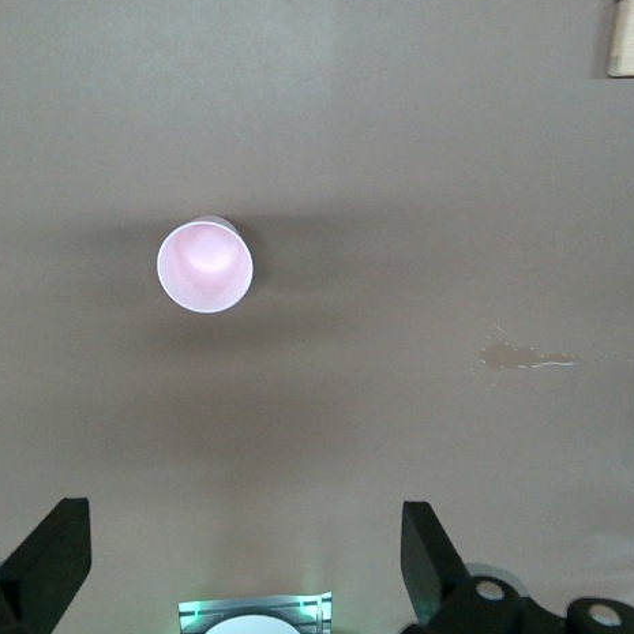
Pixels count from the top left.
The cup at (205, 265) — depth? Approximately 50.1 centimetres.
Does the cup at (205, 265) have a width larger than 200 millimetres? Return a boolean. False
